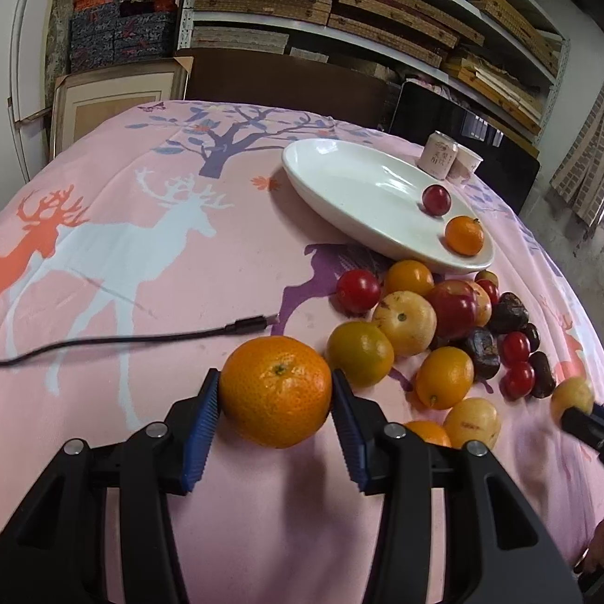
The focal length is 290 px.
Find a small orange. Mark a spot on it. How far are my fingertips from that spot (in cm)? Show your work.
Where the fingertips would meet: pixel (273, 380), depth: about 13.1 cm
Small orange: pixel (274, 382), depth: about 9.8 cm
Forward = object depth - fingertip depth = 9.8 - 13.1 = -3.3 cm
Right of the fingertips: about 0.0 cm
Down from the fingertips: about -0.8 cm
Distance = sqrt(forward^2 + right^2 + down^2) = sqrt((-3.3)^2 + 0.0^2 + (-0.8)^2) = 3.4 cm
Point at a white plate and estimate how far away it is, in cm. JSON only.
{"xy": [362, 189], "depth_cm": 30.7}
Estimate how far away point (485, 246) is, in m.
0.25
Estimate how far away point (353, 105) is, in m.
0.97
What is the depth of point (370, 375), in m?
0.14
